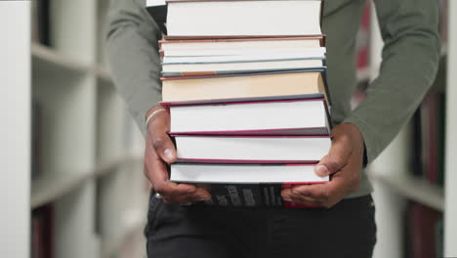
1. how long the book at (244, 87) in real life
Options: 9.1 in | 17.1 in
9.1 in
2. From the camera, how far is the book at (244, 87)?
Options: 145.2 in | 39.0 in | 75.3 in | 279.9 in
39.0 in
